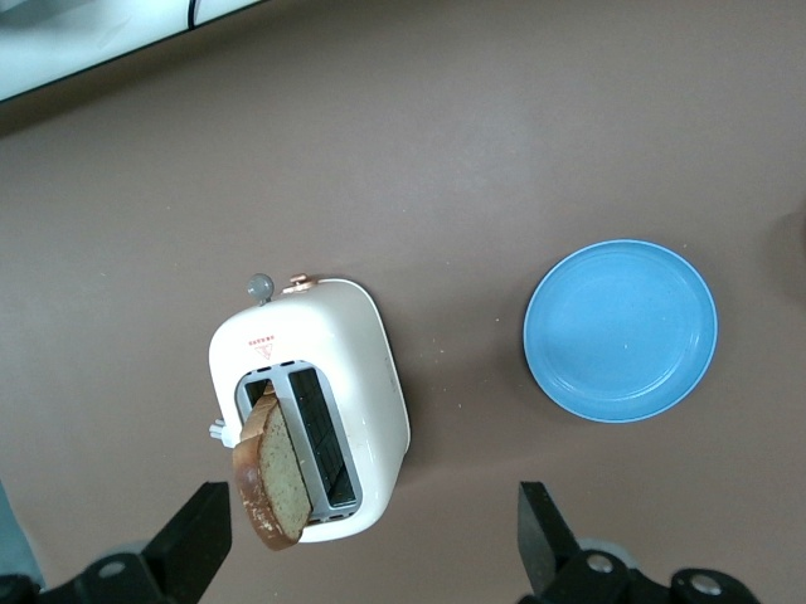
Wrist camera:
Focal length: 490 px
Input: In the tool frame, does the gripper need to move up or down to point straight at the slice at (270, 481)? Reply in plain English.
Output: Go down.
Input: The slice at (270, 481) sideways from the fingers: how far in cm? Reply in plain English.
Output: For the slice at (270, 481): 9.5cm left.
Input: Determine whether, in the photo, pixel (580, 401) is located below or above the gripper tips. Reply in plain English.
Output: In the photo, pixel (580, 401) is above the gripper tips.
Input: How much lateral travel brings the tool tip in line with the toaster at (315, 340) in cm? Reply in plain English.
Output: It comes to 6.7cm left.
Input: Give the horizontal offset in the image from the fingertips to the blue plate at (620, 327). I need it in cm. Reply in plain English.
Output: From here, 24.3cm right.
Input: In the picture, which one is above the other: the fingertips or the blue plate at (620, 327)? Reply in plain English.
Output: The blue plate at (620, 327) appears above the fingertips in the picture.
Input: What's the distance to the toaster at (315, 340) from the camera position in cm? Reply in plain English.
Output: Approximately 41.1cm.
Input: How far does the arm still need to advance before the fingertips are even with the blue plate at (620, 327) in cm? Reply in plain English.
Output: Roughly 37.0cm.
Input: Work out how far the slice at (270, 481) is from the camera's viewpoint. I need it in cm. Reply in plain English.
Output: I'd estimate 37.2cm.
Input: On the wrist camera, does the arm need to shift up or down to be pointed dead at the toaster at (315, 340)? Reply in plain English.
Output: In the picture, up.
